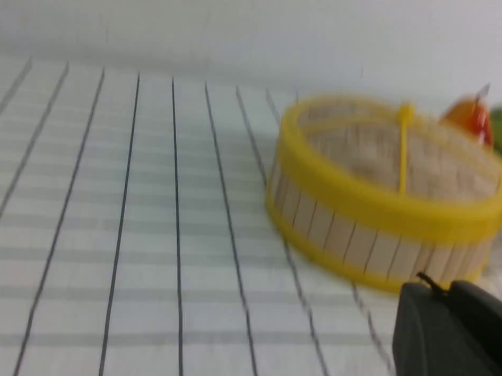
1. need width of the basket
In centimetres, please. Answer in JSON.
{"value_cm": 20.3}
2. How far back from the lens is the basket in centimetres? Answer in JSON.
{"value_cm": 39.3}
